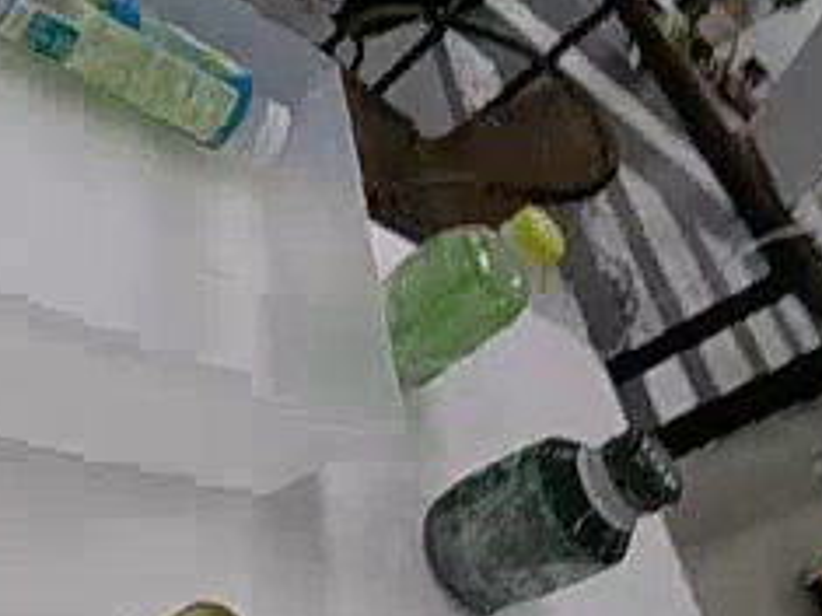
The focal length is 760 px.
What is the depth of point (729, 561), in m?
1.242
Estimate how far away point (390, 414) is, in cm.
32.0
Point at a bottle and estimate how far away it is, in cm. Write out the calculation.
Position in the image: (138, 68)
Opposite edges: (106, 92), (150, 12)
Apparent size = √((150 − 106)² + (92 − 12)²) = 91 px
Actual size ≈ 5.2 cm
Distance from the camera = focal length × actual size / apparent size = 760 × 5.2 / 91 = 43.4 cm
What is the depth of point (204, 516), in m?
0.333
